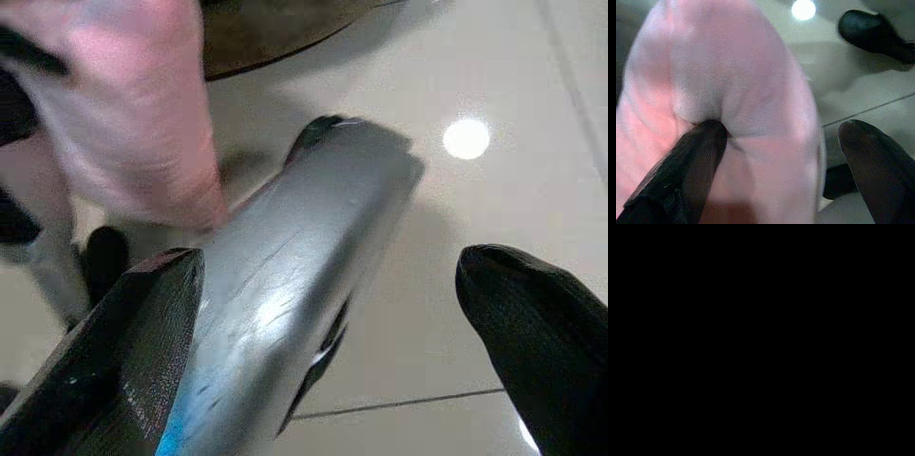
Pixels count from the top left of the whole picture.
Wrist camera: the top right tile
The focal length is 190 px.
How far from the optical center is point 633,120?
0.092 m

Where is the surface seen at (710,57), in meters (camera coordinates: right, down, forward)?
(-0.025, -0.025, 0.083)

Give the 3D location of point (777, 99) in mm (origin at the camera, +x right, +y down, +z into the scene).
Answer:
(5, -7, 92)

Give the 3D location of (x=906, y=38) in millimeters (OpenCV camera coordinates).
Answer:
(318, -171, 426)

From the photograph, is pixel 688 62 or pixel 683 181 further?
pixel 688 62

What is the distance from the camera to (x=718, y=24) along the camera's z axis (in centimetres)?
8.2

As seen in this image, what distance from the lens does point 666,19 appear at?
0.082 meters

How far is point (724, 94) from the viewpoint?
89 millimetres

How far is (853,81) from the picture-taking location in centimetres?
43.4

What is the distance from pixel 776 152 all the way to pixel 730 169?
26mm

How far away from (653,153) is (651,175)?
3.6cm

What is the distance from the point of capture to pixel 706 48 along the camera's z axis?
83 mm

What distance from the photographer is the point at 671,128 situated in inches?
3.67

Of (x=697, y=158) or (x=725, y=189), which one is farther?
(x=725, y=189)

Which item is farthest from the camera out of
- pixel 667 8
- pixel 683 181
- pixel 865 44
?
pixel 865 44

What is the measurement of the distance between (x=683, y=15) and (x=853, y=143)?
0.318ft

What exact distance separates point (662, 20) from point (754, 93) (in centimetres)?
5.1

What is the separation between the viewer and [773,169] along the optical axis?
0.092m

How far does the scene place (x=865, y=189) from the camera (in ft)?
0.268

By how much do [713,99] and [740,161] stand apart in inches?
1.34

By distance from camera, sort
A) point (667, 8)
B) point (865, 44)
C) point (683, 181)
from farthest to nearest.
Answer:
1. point (865, 44)
2. point (667, 8)
3. point (683, 181)
